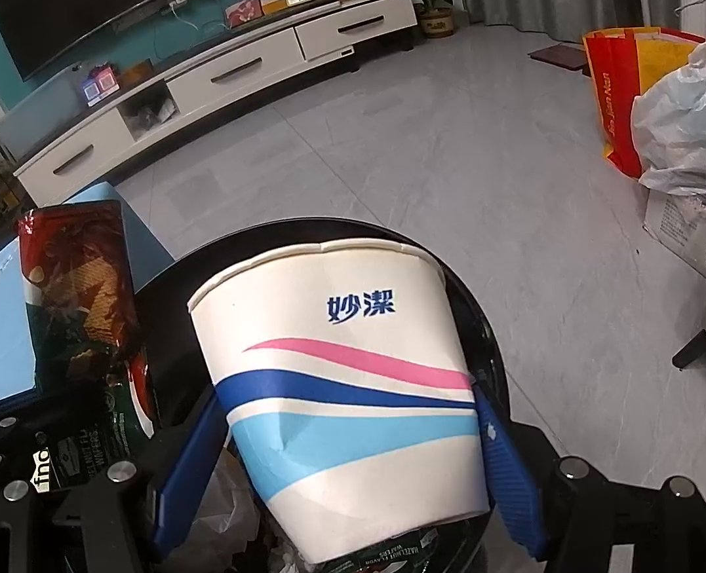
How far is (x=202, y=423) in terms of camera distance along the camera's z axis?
93 mm

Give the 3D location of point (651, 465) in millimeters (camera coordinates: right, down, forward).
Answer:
(411, 248, 403)

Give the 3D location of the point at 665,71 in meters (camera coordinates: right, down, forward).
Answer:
(0.669, -0.461, 0.576)

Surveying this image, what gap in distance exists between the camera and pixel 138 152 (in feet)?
5.21

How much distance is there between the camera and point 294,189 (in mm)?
1114

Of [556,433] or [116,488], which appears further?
[556,433]

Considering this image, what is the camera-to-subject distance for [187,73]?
144.6 cm

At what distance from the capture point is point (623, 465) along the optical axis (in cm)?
42.3

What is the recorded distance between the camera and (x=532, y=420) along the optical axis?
51.6 cm

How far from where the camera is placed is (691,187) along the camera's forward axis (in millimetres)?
498

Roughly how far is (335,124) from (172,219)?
65.2 centimetres

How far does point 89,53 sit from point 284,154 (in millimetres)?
1229

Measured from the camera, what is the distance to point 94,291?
0.443ft

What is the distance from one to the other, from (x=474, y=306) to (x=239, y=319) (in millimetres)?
88

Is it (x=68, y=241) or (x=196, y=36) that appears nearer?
(x=68, y=241)

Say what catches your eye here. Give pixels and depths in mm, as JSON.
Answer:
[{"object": "white paper cup", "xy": [345, 384], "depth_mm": 95}]

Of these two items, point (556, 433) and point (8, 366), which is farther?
point (556, 433)

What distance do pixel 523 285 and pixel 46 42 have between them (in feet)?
7.03
